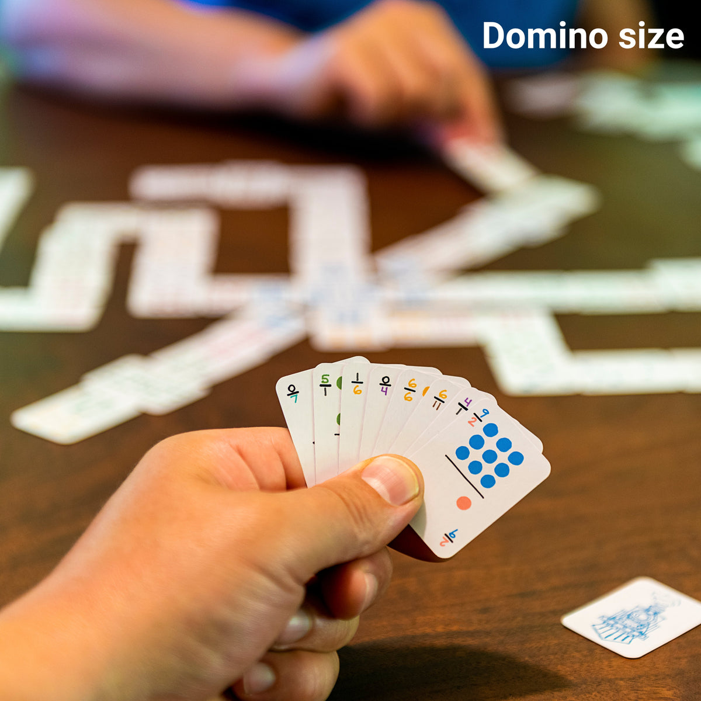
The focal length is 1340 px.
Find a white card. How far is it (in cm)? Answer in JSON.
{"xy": [473, 476], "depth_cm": 53.0}
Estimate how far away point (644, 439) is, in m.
0.682
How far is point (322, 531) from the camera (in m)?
0.473
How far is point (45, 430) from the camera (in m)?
0.684
